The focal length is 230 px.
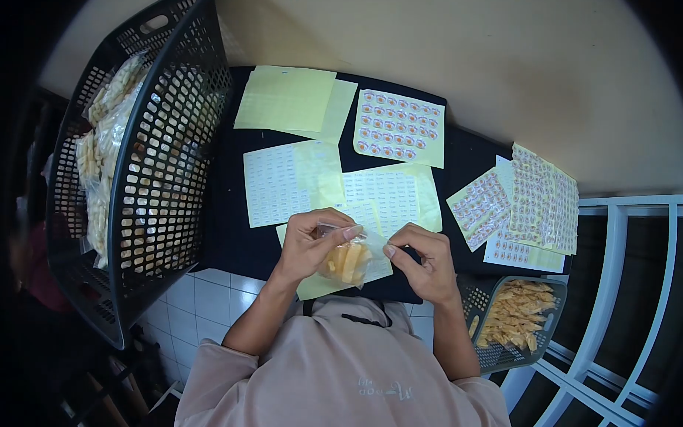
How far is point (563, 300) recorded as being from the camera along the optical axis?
0.60 meters

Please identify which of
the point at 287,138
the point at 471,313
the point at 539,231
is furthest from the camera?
the point at 471,313

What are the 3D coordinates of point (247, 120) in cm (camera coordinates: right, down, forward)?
(-22.2, -21.8, 46.6)

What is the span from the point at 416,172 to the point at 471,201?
0.21m

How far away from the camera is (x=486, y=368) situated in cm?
70.2

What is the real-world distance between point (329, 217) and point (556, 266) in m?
0.91

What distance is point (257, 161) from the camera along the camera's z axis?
463 millimetres

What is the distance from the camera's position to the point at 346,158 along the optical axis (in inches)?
18.39

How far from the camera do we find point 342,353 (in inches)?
9.10

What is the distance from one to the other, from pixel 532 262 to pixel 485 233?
0.27 m

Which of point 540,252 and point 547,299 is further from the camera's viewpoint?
point 547,299

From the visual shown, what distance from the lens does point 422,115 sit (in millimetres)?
476

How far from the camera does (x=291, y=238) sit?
0.918 ft

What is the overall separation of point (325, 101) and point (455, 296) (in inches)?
18.05

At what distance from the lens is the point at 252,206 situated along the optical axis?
0.46 m

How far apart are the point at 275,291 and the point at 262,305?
0.121 ft

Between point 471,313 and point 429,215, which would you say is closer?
point 429,215

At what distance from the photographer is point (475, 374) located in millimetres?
276

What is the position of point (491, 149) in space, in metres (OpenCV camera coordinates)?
(0.448, -0.199, 0.560)

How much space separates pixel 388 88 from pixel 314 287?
474 millimetres

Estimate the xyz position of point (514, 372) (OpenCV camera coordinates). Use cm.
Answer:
(98.2, 90.9, 77.3)

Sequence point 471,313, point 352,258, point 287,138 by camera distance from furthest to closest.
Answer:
1. point 471,313
2. point 287,138
3. point 352,258

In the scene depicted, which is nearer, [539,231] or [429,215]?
[429,215]
